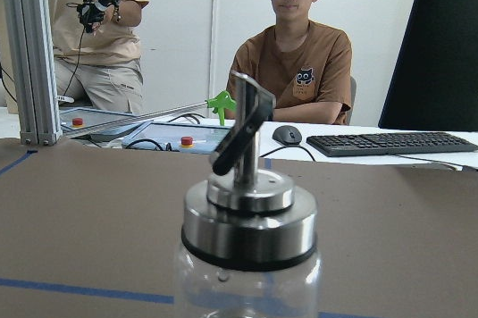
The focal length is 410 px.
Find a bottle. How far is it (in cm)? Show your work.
Pixel: (248, 261)
Edges: (181, 237), (315, 237)
Size in pixels = 315 - 181 = 134 px
Real size ~ 4.9 cm
Depth = focal length * real size / size in pixels = 410 * 4.9 / 134 = 15.0 cm
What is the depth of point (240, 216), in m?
0.143
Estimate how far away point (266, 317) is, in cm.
14.6
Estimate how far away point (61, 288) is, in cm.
36.8
